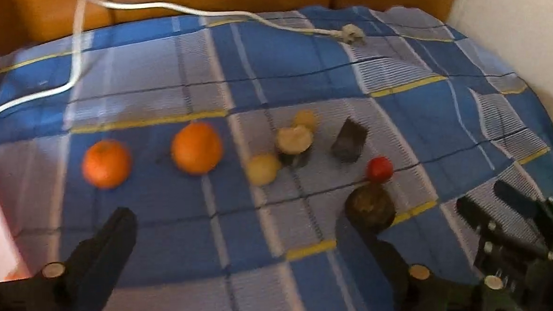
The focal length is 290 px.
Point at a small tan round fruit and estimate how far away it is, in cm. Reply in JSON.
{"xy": [262, 168], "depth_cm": 23.3}
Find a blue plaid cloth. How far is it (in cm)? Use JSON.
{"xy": [236, 307], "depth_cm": 17.2}
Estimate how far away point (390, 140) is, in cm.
28.2
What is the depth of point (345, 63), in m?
0.343
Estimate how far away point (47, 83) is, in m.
0.312
